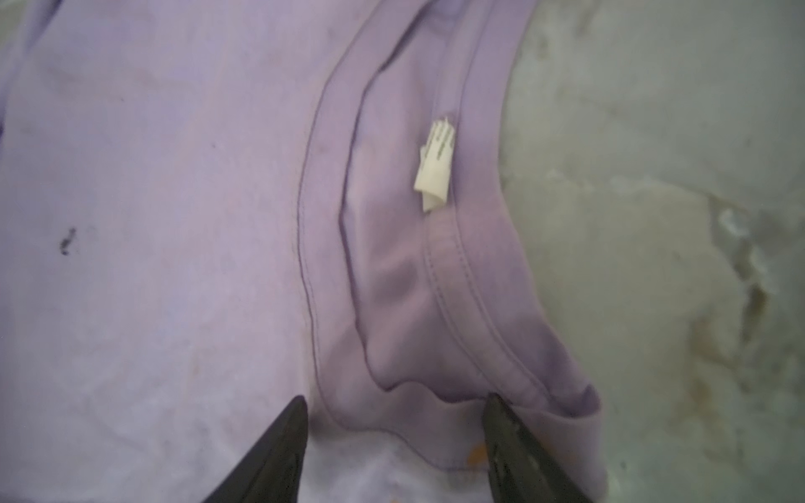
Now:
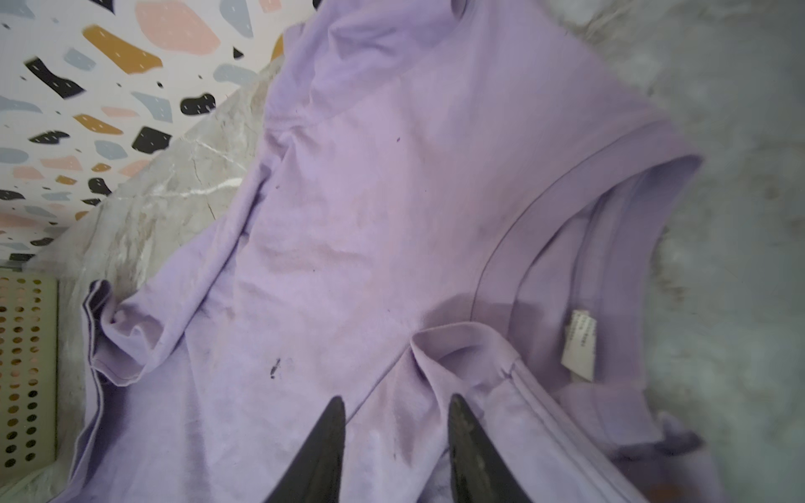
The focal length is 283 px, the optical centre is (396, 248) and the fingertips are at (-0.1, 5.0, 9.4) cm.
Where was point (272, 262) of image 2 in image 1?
[70, 86]
